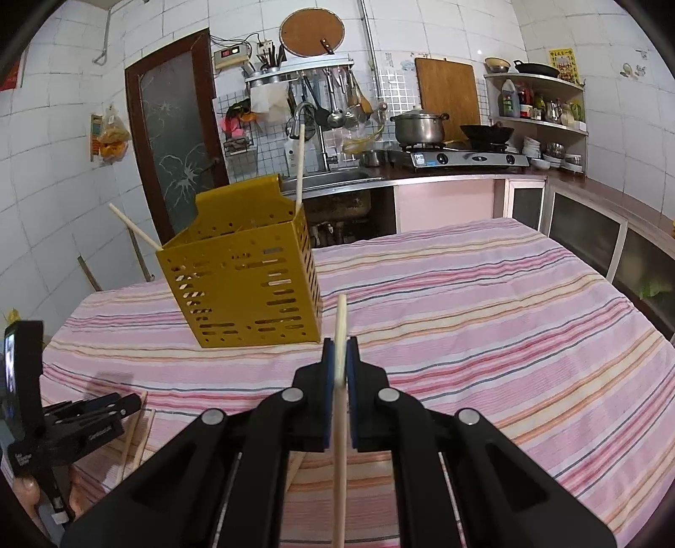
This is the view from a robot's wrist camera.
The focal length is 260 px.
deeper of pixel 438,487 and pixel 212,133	Pixel 212,133
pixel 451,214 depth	1.111 meters
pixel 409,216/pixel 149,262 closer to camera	Pixel 409,216
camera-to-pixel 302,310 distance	0.251 meters
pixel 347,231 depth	1.215 meters
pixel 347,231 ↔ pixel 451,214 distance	0.501 meters
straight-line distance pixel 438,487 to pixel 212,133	1.689 meters
